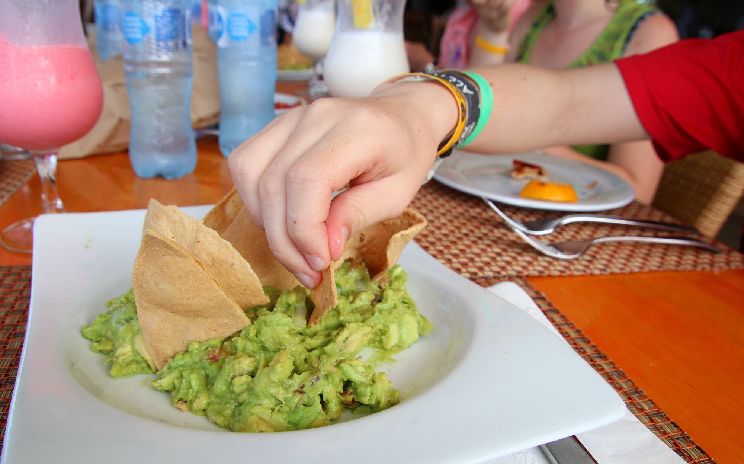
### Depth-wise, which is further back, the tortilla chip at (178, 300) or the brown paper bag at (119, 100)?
The brown paper bag.

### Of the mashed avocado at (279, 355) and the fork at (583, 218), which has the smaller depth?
The mashed avocado.

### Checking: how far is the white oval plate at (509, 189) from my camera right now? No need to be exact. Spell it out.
Fifty-eight centimetres.

